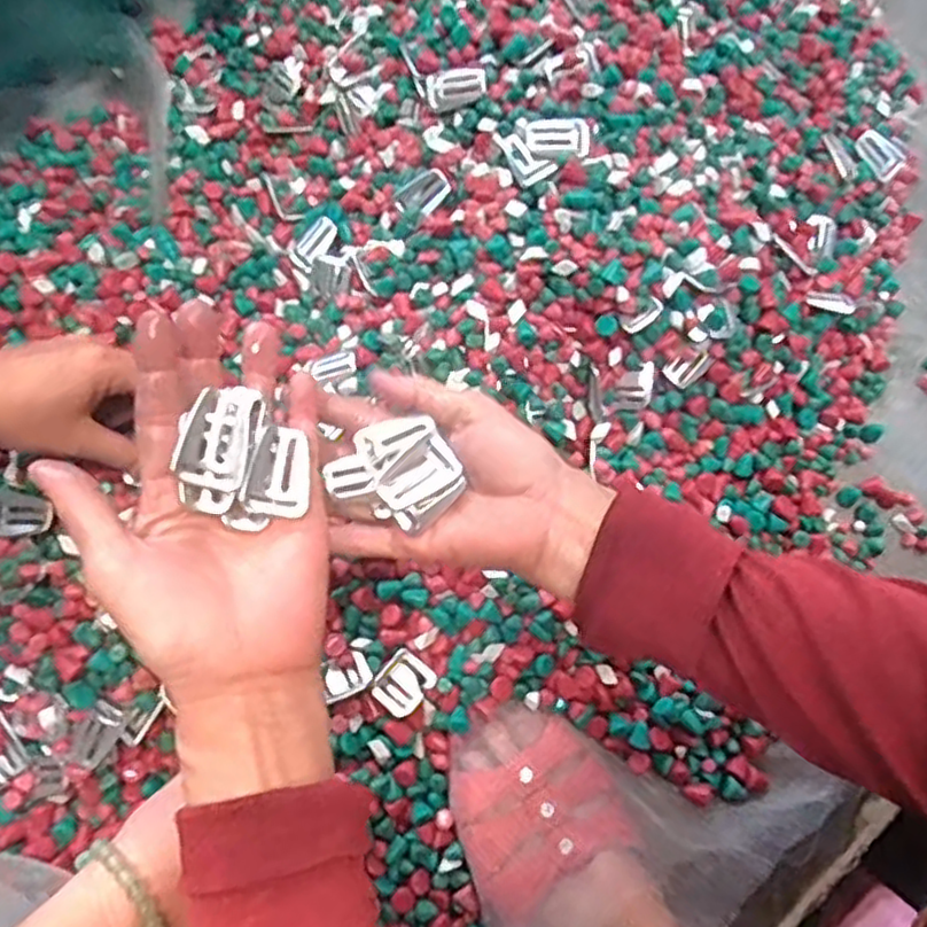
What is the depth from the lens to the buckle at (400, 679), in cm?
47.8
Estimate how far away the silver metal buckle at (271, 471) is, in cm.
32.0
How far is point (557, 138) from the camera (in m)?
0.492
